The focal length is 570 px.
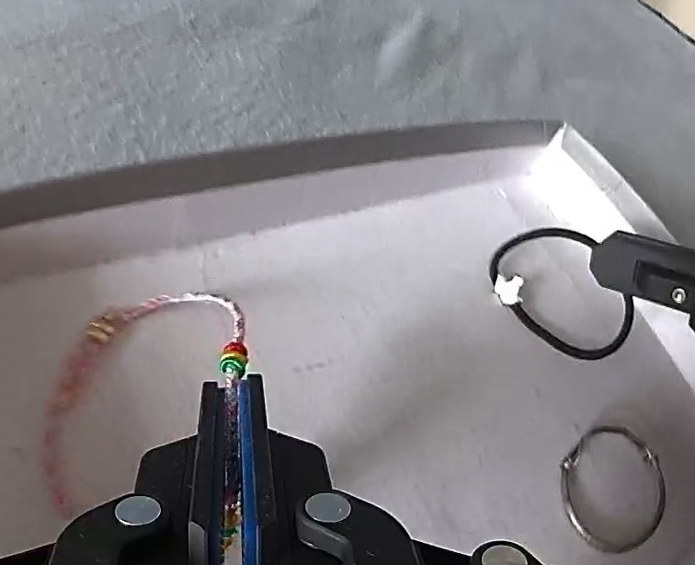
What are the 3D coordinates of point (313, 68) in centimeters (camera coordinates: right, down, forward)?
(-1.5, -11.6, 29.3)

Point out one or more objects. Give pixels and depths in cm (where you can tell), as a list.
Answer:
- black cord [564,295]
- bed [50,37]: 24.3 cm
- pink bracelet [87,368]

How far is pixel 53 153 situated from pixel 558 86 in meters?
0.357

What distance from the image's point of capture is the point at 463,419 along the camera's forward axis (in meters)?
0.176

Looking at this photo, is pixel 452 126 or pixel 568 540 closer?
pixel 568 540

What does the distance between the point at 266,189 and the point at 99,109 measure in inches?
3.90

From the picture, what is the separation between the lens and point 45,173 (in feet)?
0.618

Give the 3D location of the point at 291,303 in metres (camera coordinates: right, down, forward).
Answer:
(-0.018, 0.007, 0.182)

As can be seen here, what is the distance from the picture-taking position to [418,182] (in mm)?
224

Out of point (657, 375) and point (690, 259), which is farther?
point (657, 375)

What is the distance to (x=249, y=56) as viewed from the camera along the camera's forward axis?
281 mm

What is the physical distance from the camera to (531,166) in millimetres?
261

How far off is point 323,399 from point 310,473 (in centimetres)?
7.2

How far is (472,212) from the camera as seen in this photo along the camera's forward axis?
240 millimetres

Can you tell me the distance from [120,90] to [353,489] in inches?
7.75

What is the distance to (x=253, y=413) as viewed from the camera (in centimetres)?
10.4

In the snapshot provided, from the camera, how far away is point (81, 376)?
0.468 feet
